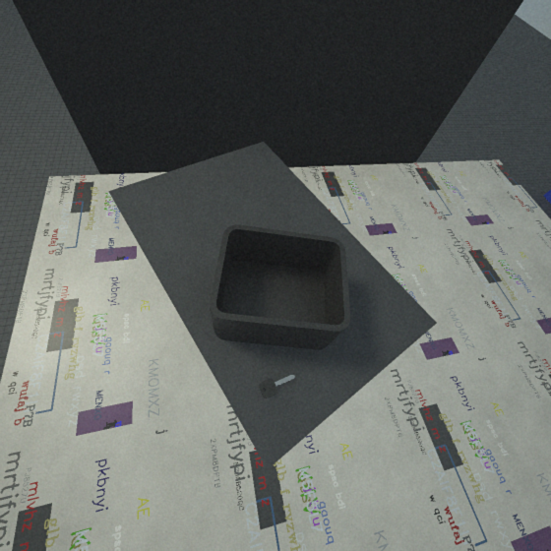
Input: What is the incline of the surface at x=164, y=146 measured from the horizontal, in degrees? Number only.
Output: 90
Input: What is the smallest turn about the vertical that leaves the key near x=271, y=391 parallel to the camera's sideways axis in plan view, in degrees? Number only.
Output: 24
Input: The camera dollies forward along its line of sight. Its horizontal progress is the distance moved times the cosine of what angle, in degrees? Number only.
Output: 59
